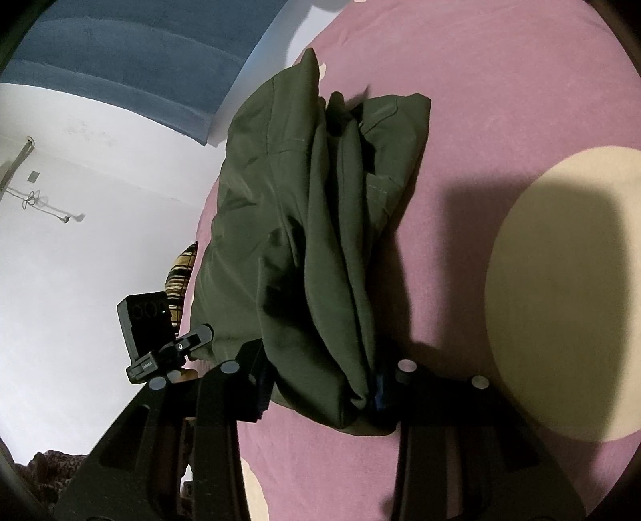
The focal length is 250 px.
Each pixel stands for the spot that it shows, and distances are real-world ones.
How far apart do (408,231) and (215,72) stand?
2.684ft

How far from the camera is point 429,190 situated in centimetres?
11.8

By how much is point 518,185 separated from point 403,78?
0.15 m

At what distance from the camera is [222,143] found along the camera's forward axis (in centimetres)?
96.2

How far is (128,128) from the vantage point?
0.79m

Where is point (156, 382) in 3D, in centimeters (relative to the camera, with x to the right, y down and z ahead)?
(-5.7, 4.3, 6.4)

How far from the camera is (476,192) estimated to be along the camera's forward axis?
9.3 centimetres

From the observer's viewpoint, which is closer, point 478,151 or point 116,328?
point 478,151

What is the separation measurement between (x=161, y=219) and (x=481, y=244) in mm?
1567

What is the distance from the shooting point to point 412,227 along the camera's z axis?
0.404 feet

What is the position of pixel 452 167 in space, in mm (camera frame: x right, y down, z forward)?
(68, -48, 108)

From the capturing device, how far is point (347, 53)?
0.839 ft

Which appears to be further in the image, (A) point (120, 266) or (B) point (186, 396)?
(A) point (120, 266)

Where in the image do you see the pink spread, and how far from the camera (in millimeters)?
(501, 100), 82 millimeters

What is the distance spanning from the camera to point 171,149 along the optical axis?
964 millimetres

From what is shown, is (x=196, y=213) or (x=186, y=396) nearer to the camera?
(x=186, y=396)

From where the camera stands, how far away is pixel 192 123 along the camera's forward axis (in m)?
0.75

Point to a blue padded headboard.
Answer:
(120, 60)

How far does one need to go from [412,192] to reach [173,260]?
1444 millimetres
